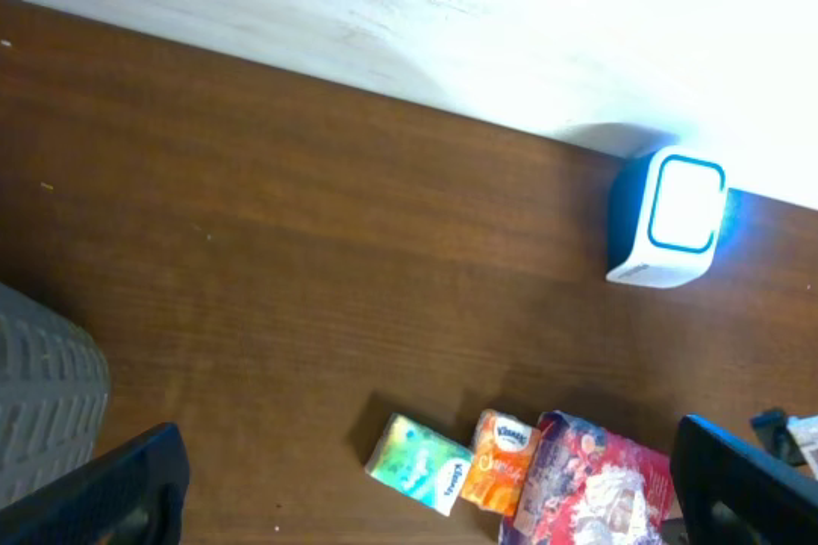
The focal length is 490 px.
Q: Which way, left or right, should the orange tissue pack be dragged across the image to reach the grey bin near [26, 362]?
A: Left.
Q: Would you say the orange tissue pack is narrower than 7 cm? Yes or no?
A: Yes.
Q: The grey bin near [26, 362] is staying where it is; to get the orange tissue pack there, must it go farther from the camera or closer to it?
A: Closer.
